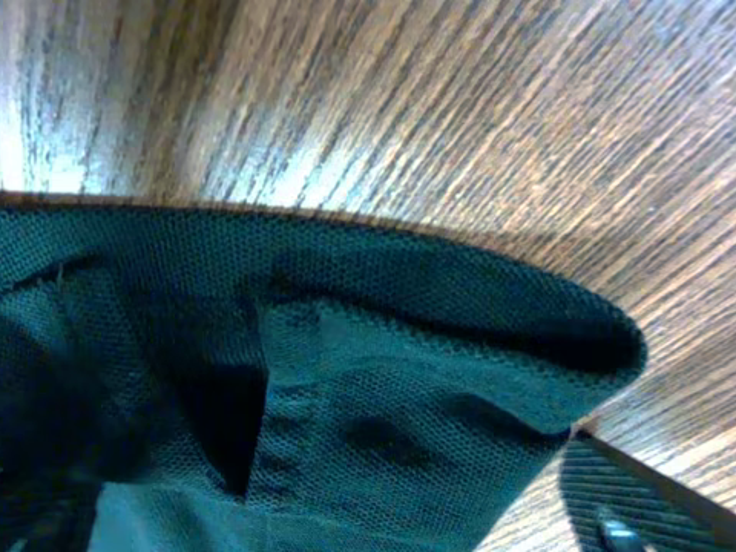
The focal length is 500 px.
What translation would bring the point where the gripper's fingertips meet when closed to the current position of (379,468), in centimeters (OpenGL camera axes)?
(0.7, 0.0, 0.6)

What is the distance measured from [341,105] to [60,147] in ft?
0.120

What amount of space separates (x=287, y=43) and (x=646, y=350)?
0.222 ft

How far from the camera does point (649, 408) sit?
0.292 feet

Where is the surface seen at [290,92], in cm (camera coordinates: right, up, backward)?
(-0.9, 2.1, -5.6)

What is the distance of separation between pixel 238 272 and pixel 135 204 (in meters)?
0.017

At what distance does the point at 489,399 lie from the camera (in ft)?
0.271

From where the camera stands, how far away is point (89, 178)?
64 mm

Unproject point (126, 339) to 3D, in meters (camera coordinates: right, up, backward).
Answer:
(-0.038, -0.010, -0.075)

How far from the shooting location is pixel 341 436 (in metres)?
0.086

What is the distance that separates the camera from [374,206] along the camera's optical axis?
0.213ft

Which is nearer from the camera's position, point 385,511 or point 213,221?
point 213,221

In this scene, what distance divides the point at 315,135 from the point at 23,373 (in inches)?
2.50

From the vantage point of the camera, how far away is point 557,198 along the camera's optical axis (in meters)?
0.063

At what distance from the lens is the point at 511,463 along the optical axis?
0.088 m

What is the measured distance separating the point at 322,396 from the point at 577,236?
46 millimetres

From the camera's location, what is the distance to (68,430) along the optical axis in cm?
8.4

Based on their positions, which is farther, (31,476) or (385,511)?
(385,511)

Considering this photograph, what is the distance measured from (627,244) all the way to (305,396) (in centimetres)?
5.3

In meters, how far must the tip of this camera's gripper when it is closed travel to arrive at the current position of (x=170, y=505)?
0.040

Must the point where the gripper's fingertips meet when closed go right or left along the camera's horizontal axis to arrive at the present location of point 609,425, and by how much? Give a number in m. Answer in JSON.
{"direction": "right", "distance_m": 0.049}

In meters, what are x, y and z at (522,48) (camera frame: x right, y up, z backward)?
(0.016, 0.024, -0.052)

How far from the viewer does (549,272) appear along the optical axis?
7.1cm
